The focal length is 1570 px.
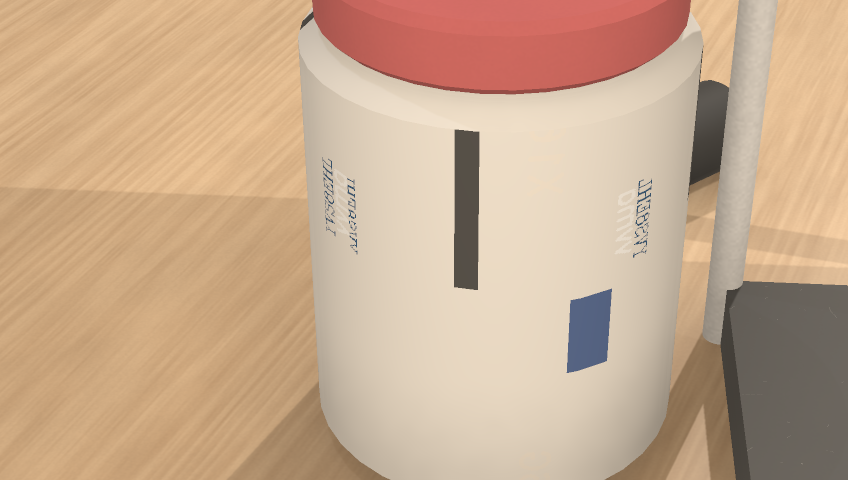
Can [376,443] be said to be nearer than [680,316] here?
Yes

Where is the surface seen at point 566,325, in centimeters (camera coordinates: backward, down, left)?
(-31.8, 1.7, -2.9)

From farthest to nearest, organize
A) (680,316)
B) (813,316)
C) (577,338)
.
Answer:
(680,316) > (813,316) > (577,338)

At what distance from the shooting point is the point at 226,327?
407 mm

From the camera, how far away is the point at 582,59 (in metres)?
0.289

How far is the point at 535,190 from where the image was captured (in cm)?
29.8

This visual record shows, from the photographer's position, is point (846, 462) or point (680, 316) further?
point (680, 316)

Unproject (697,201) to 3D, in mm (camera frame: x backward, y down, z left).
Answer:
(-455, -11, -79)

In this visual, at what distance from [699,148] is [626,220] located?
0.142 m

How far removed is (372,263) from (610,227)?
49 mm

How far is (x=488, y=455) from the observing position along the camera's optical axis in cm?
33.5

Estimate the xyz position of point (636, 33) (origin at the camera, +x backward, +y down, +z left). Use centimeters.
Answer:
(-29.3, -3.9, -4.0)

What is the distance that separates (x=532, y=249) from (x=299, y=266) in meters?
0.136

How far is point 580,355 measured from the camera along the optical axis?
1.062ft

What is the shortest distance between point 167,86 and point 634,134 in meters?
0.253

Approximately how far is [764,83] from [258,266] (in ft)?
0.488

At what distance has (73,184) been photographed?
467 mm

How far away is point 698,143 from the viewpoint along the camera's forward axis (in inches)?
17.54

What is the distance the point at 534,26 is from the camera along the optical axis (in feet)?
0.932

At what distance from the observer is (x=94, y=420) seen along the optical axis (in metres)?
0.376

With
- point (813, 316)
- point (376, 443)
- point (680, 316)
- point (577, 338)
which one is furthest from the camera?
point (680, 316)
